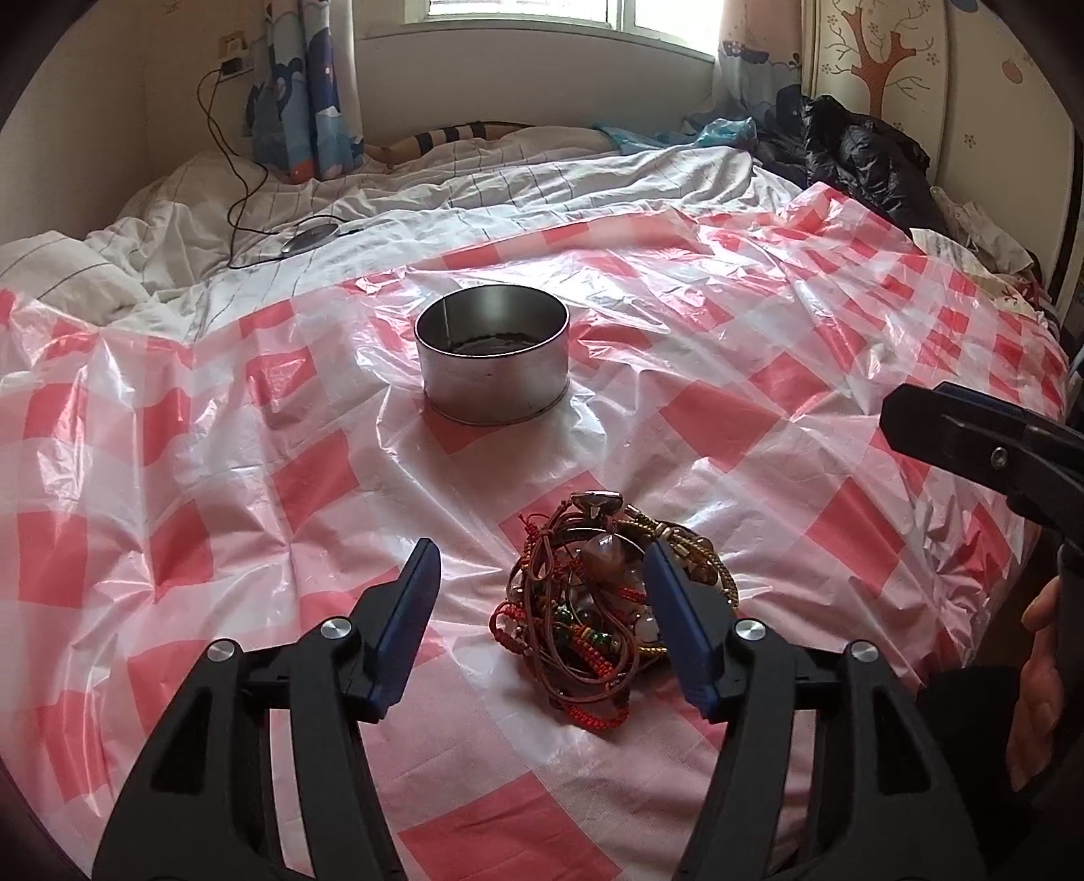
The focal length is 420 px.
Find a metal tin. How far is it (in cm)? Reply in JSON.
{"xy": [513, 322], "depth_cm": 29.9}
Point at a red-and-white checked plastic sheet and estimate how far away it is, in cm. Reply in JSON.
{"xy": [231, 484], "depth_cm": 20.3}
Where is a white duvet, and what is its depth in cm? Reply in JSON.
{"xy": [389, 221], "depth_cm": 54.5}
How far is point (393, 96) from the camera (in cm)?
74.3
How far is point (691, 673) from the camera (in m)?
0.073
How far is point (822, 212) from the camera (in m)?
0.587
